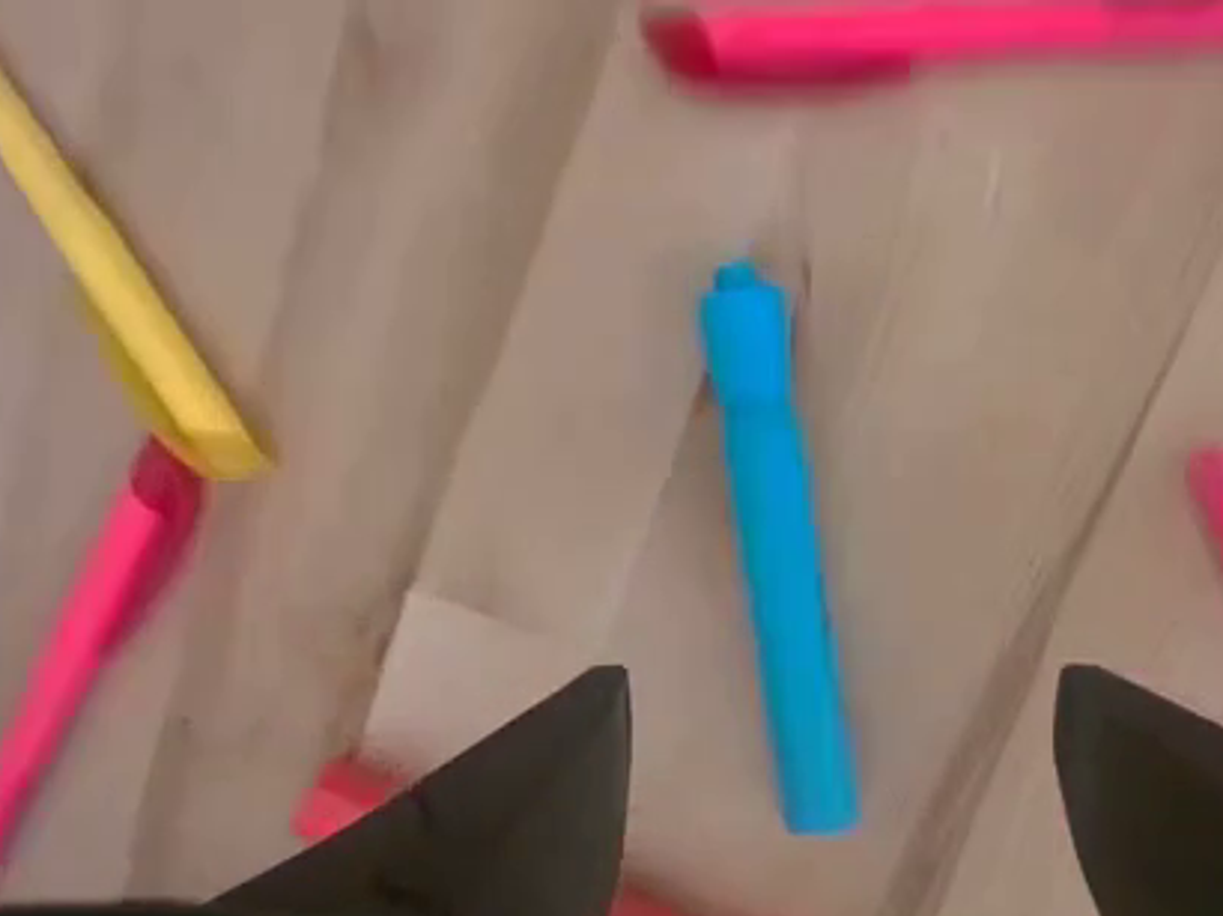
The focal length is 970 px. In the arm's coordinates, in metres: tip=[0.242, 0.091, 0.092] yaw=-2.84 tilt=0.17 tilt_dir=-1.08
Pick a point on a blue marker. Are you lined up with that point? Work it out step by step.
Blue marker: pixel (783, 568)
Spot straight below the gripper: (824, 544)
Gap right in the image ≈ -0.009 m
Gap up in the image ≈ -0.005 m
Image right, in the arm's axes = (cos(yaw), sin(yaw)) = (cos(-2.84), sin(-2.84)) = (-0.955, -0.297)
Image up, in the arm's axes = (-sin(yaw), cos(yaw)) = (0.297, -0.955)
Move = gap right * image right + gap up * image up = -0.009 * (-0.955, -0.297) + (-0.005) * (0.297, -0.955) = (0.007, 0.007) m
Goal = tip + move = (0.242, 0.091) + (0.007, 0.007) = (0.249, 0.098) m
Length of the move = sqrt(0.007^2 + 0.007^2) = 0.010 m
Lined up (within 0.02 m)? 0.010 < 0.02, so yes
